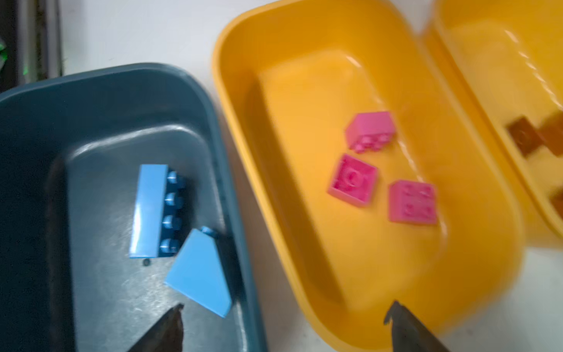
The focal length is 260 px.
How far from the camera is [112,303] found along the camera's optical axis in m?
0.203

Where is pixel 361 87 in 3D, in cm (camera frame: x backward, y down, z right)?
(-26.3, -8.5, 8.3)

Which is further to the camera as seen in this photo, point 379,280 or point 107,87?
point 379,280

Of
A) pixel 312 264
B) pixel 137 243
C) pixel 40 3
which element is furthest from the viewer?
pixel 40 3

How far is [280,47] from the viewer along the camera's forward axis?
24.4cm

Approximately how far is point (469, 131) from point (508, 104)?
0.137 metres

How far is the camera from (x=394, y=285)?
21.5cm

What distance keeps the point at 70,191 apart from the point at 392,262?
0.277 m

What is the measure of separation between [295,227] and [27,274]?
7.70 inches

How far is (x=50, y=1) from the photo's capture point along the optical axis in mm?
279

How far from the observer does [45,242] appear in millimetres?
205

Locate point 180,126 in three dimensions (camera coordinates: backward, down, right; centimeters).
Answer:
(-23.9, -4.2, -9.2)

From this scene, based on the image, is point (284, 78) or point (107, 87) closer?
point (107, 87)

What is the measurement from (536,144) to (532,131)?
0.012 metres

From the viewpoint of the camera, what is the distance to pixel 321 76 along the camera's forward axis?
0.264m

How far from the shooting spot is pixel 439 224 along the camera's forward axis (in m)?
0.230

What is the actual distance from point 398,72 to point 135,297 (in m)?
0.279

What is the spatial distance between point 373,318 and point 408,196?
0.310 ft

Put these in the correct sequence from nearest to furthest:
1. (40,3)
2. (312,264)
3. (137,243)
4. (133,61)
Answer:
(137,243) < (312,264) < (133,61) < (40,3)

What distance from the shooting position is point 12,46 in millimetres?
250

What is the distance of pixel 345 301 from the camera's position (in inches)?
8.29

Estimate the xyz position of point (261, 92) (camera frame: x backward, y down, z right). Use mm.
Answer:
(-256, -77, -19)
